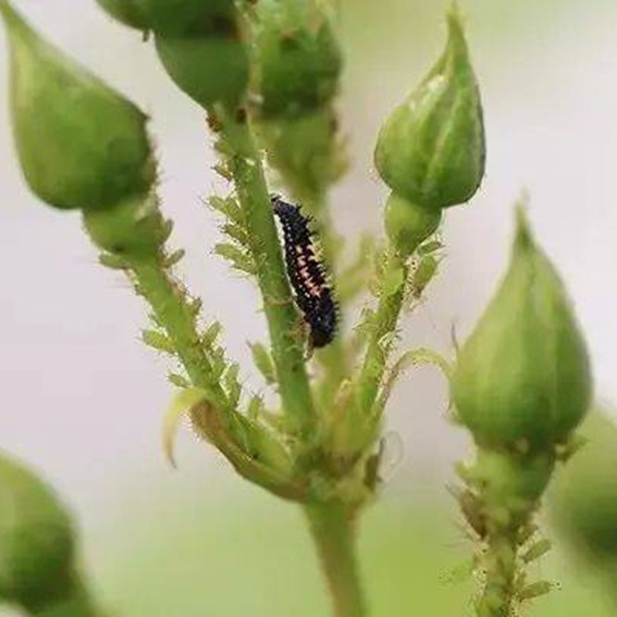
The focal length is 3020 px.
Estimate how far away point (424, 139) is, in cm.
19.4
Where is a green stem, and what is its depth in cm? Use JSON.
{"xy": [269, 272], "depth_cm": 19.4}
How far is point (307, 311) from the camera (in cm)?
19.9
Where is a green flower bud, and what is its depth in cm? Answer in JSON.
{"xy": [524, 358], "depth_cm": 18.7}
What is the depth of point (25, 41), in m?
0.191
